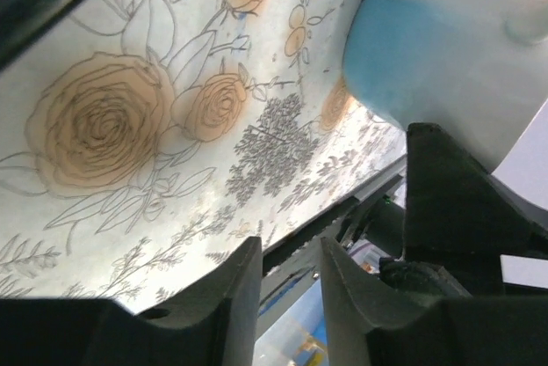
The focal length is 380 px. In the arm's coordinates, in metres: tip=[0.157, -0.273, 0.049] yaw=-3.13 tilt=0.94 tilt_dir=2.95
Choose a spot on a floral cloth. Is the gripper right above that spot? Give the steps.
Floral cloth: at (168, 135)
Where the gripper would land: (219, 188)
Gap right in the image ≈ -0.010 m
Gap up in the image ≈ 0.046 m
Image right, in the arm's axes = (cos(yaw), sin(yaw)) = (cos(-3.13), sin(-3.13)) = (-1.000, -0.012)
Image up, in the arm's axes = (-sin(yaw), cos(yaw)) = (0.012, -1.000)
Move = gap right × image right + gap up × image up = -0.010 × (-1.000, -0.012) + 0.046 × (0.012, -1.000) = (0.011, -0.046) m
Target = tip + move = (0.157, -0.273) + (0.011, -0.046) = (0.168, -0.319) m
Length of the move = √(0.011² + (-0.046)²) = 0.047 m
Lined up (within 0.02 m)? 0.047 ≥ 0.02, so no
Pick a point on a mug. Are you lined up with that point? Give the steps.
Mug: at (465, 44)
Where the gripper would land: (219, 188)
Gap right in the image ≈ 0.092 m
Gap up in the image ≈ 0.041 m
Image right, in the arm's axes = (cos(yaw), sin(yaw)) = (cos(-3.13), sin(-3.13)) = (-1.000, -0.012)
Image up, in the arm's axes = (-sin(yaw), cos(yaw)) = (0.012, -1.000)
Move = gap right × image right + gap up × image up = 0.092 × (-1.000, -0.012) + 0.041 × (0.012, -1.000) = (-0.092, -0.042) m
Target = tip + move = (0.157, -0.273) + (-0.092, -0.042) = (0.065, -0.315) m
Length of the move = √((-0.092)² + (-0.042)²) = 0.101 m
Lined up (within 0.02 m)? 0.101 ≥ 0.02, so no
